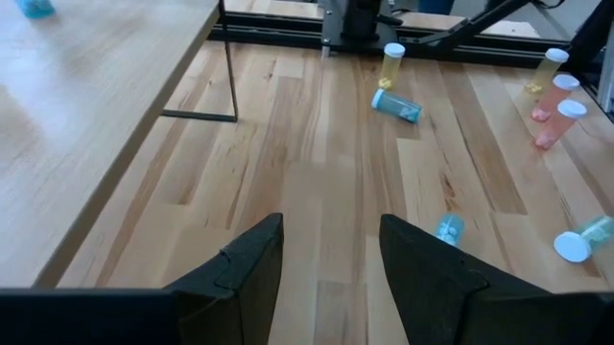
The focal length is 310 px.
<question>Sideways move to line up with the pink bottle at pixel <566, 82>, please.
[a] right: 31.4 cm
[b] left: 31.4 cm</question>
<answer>a</answer>
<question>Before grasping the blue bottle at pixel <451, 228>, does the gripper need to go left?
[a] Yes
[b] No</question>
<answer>b</answer>
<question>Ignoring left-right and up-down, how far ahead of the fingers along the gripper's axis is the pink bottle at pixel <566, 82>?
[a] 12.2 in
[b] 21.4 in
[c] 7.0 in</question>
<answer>a</answer>
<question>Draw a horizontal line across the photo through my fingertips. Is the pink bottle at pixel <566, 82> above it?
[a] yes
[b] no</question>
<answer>a</answer>
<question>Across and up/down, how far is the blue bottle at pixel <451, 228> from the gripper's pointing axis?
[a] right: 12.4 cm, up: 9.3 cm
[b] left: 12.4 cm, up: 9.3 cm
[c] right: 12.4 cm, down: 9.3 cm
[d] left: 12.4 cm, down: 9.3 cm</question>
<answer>c</answer>
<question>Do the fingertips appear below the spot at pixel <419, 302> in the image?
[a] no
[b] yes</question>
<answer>a</answer>
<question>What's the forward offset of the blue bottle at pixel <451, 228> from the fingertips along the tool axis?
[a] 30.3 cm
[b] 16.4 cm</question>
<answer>b</answer>
